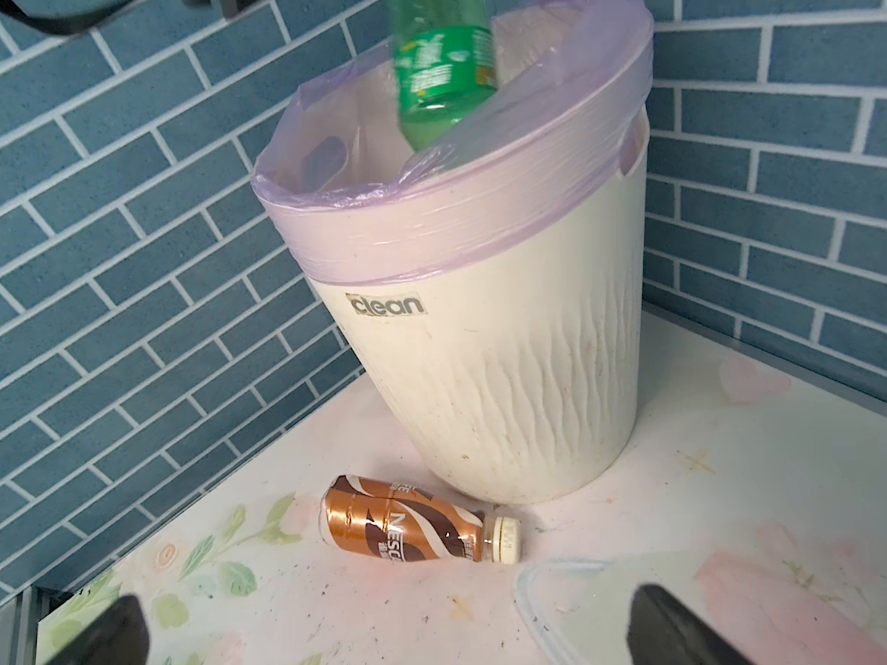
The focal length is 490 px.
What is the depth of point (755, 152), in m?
0.374
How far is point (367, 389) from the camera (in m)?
0.602
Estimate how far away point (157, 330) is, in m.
0.533
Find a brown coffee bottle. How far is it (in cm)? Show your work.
Location: (413, 531)
Edges: (320, 508), (519, 546)
Span in the image = √((519 − 320)² + (546 − 508)²) = 203 px
Actual span ≈ 16.4 cm
Depth = focal length × actual span ÷ span in the image = 490 × 16.4 ÷ 203 = 39.6 cm
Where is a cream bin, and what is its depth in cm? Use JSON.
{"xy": [487, 371], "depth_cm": 31.5}
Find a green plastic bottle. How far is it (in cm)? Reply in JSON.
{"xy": [438, 32], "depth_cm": 28.1}
